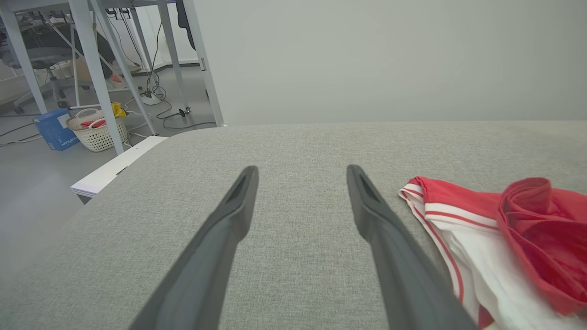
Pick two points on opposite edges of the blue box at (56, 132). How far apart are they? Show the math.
True size ≈ 22.4 cm
Edge pixels: (48, 111), (64, 149)
Apparent size = sqrt((64 - 48)^2 + (149 - 111)^2) = 41 px
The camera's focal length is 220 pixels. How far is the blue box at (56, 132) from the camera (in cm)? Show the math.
Distance from the camera = focal length * true size / apparent size = 220 * 22.4 / 41 = 120.2 cm
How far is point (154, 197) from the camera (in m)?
0.30
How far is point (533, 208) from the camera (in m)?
0.18
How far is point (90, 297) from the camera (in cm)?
19.4
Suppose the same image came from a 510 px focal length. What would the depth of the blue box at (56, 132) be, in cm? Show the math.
Distance from the camera = focal length * true size / apparent size = 510 * 22.4 / 41 = 278.6 cm
